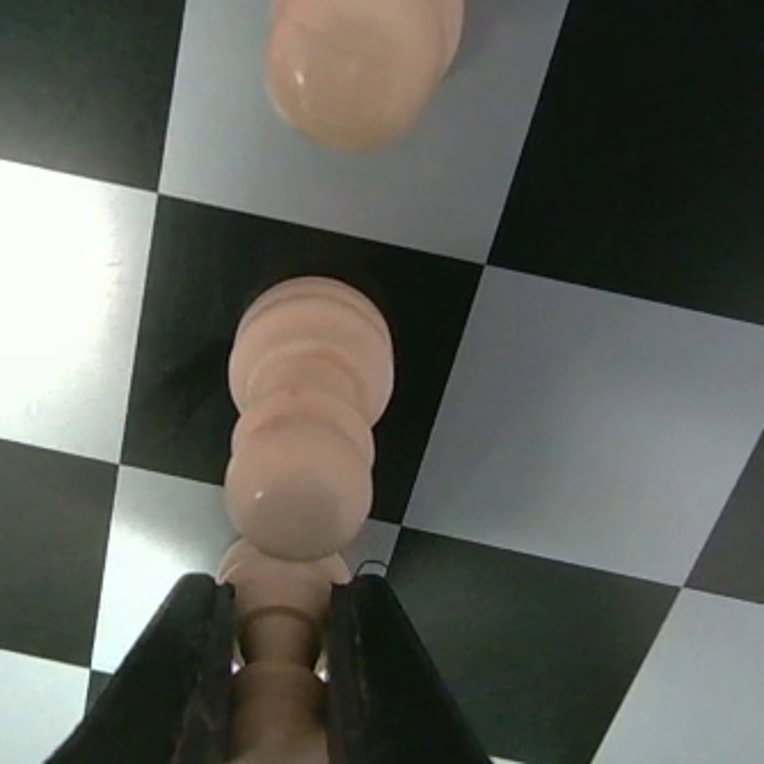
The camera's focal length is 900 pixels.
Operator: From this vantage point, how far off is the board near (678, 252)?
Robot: Maybe 8.2 centimetres.
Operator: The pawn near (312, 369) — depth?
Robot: Looks like 7.5 centimetres.
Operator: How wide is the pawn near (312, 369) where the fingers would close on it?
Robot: Around 1.1 centimetres across.
